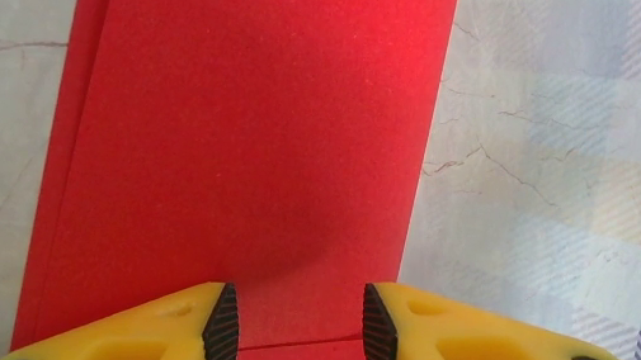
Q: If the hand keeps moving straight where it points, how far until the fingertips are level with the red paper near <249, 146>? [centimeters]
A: 1.6
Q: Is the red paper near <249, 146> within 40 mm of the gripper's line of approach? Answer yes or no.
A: Yes.
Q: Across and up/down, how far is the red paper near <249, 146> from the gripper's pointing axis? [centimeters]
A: left 1.0, up 2.5
